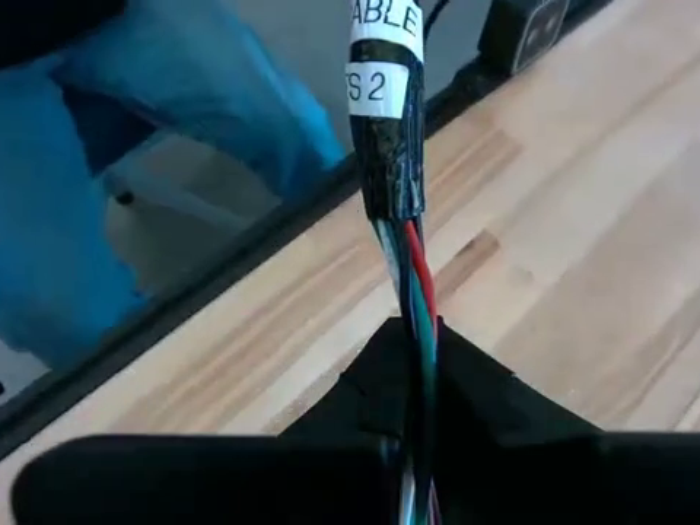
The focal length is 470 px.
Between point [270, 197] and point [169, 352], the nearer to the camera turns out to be point [169, 352].
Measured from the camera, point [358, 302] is 22.0 centimeters away.
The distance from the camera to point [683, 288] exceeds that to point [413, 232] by 13.7 centimeters.
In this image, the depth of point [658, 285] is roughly 22.4 centimeters.
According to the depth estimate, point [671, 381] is 20.9 centimeters from the camera.
